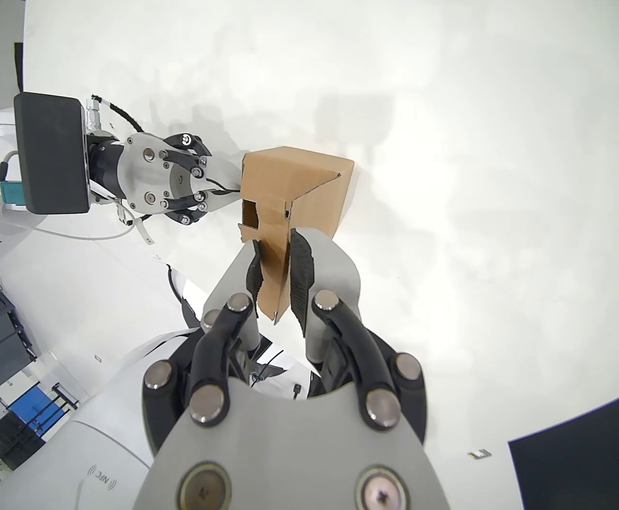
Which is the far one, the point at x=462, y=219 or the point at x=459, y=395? point at x=459, y=395
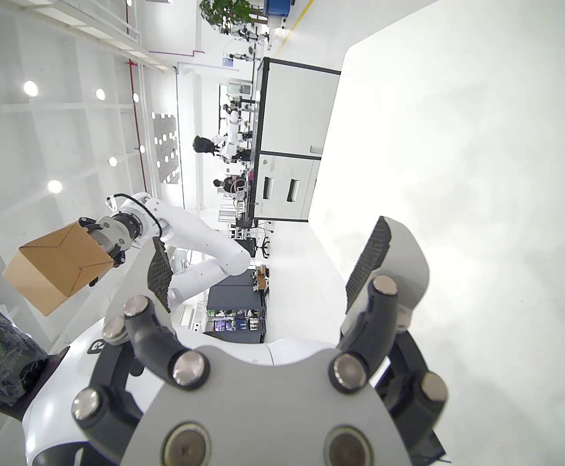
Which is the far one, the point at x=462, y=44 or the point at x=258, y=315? point at x=258, y=315
